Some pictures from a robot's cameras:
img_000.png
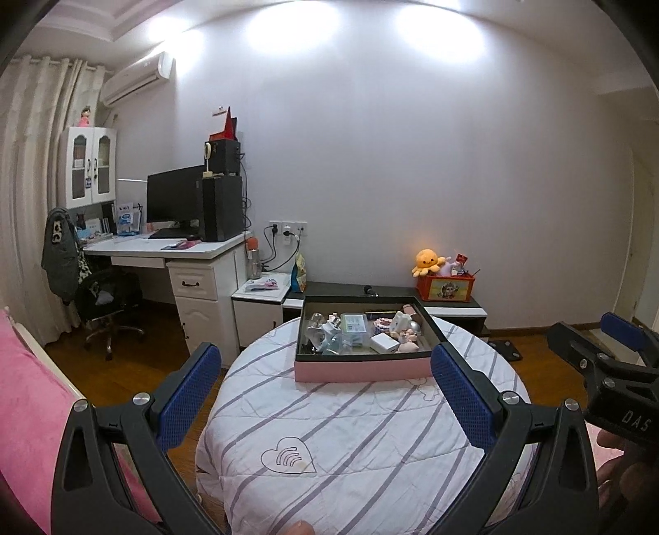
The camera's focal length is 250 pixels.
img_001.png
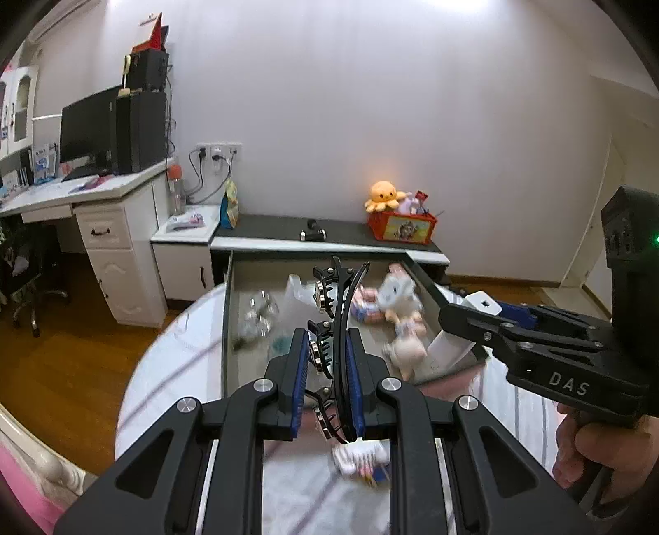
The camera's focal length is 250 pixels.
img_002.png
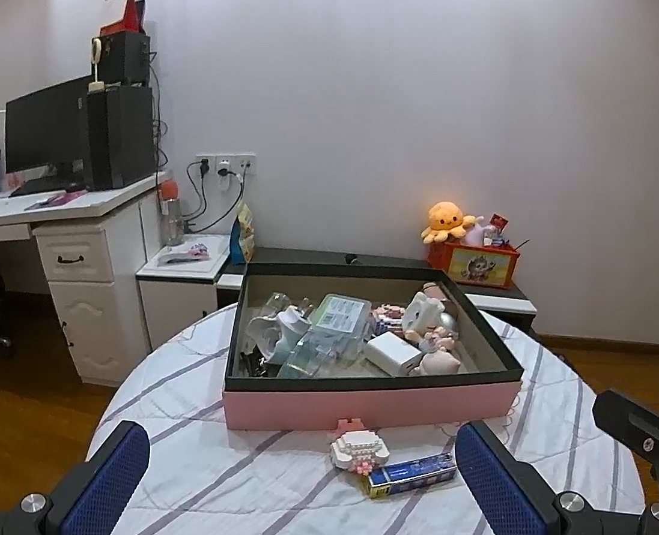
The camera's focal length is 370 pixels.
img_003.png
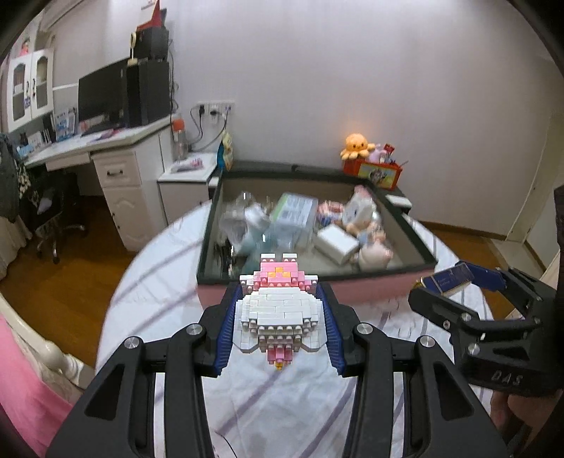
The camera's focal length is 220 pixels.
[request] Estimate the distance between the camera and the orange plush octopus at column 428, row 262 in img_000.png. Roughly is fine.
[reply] 5 ft from the camera.
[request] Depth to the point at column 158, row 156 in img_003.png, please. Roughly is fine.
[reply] It's 3 ft away.
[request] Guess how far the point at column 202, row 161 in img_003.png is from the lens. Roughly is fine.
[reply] 4 ft or so.
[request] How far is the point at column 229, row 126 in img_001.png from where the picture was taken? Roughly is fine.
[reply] Roughly 3 ft.
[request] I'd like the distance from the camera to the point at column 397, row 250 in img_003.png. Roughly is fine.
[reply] Roughly 1 ft from the viewpoint.
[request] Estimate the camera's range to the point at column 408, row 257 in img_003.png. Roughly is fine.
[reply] Roughly 1 ft from the viewpoint.
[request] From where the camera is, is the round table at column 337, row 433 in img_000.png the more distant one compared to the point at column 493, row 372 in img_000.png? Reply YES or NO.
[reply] NO
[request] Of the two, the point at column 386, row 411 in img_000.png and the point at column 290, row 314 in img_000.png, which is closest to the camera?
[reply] The point at column 386, row 411 in img_000.png is nearer.
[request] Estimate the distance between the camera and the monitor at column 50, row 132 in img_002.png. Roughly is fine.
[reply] About 4 ft.
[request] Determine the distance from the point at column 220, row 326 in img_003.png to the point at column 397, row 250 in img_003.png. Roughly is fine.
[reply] 1 ft
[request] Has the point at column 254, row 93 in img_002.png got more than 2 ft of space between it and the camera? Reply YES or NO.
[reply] YES
